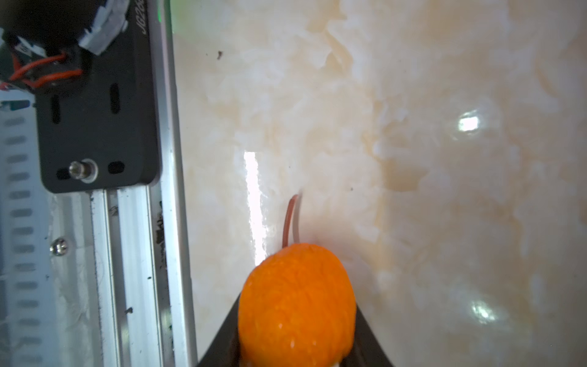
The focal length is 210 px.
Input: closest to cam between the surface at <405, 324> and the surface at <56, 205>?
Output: The surface at <405, 324>
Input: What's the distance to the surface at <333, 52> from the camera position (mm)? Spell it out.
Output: One hundred four millimetres
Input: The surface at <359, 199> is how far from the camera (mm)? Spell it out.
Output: One hundred three millimetres
